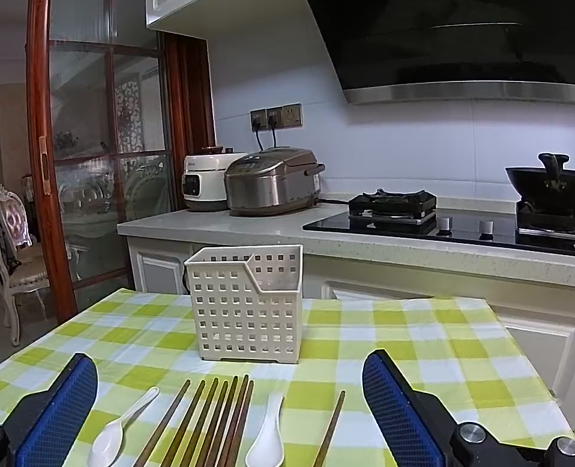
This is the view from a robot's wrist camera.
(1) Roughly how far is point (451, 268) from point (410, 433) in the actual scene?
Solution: 64.5 cm.
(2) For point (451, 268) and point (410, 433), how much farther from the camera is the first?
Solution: 58.0 cm.
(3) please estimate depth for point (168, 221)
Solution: 127.8 cm.
